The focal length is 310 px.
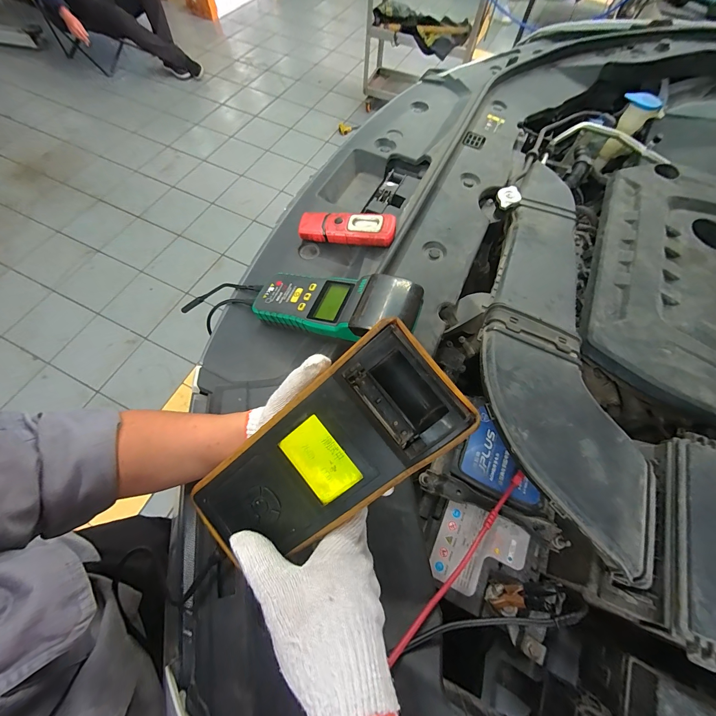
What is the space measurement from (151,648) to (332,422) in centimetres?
41.1

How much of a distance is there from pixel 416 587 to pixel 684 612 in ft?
0.919

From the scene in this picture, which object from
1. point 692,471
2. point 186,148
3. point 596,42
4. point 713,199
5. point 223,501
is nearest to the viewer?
point 223,501

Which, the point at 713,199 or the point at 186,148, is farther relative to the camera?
the point at 186,148

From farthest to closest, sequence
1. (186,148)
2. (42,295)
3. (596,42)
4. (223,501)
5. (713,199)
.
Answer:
(186,148) → (42,295) → (596,42) → (713,199) → (223,501)

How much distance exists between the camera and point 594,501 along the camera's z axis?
1.088 feet

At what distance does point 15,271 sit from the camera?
178.6 cm

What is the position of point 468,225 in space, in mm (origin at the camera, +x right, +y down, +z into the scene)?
(200, -241, 558)

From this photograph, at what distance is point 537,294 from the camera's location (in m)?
0.499

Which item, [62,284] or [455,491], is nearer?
[455,491]

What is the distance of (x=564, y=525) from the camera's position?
1.518 feet

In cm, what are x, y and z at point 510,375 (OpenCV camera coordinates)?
(19.5, 2.2, 39.3)

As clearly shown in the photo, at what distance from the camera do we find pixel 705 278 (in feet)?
1.865

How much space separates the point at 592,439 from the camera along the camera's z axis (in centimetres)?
36.2

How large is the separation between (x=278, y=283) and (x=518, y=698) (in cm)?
70.5

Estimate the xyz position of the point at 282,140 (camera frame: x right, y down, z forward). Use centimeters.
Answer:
(-56.2, -161.7, 229.1)

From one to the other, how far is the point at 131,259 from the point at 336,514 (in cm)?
213.5

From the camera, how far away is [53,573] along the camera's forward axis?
0.228 metres

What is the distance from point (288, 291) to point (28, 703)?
42.4 centimetres

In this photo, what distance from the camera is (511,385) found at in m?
0.385

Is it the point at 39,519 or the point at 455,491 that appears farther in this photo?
the point at 455,491

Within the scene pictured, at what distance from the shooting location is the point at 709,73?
830mm

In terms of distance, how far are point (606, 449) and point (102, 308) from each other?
7.033 feet
